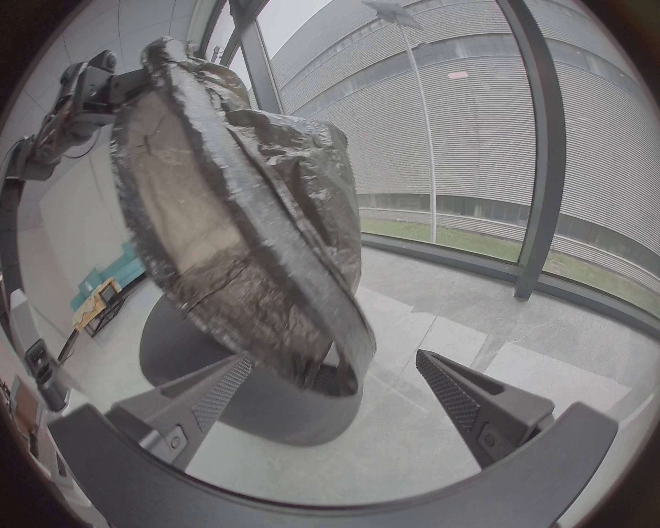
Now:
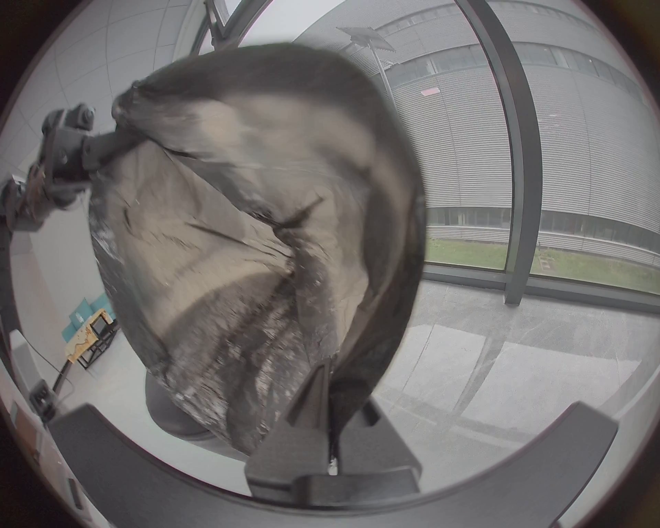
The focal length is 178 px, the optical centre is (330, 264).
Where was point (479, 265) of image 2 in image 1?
[492, 255]
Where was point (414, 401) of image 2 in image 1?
[412, 383]
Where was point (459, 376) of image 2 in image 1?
[460, 363]
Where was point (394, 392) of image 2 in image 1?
[391, 375]
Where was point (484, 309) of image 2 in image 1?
[492, 299]
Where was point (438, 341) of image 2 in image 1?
[443, 325]
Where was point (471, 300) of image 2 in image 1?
[480, 289]
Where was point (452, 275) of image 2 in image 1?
[463, 261]
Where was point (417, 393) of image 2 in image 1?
[416, 375]
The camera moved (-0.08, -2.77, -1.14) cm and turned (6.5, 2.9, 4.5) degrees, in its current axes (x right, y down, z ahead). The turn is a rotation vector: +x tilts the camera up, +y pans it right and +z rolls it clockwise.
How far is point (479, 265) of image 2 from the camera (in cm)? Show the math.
Same point in image 1: (492, 255)
Lens distortion: too large to triangulate
Depth ~ 64.1 cm
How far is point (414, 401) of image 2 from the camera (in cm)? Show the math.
Same point in image 1: (412, 383)
Lens distortion: too large to triangulate
Depth ~ 38.6 cm
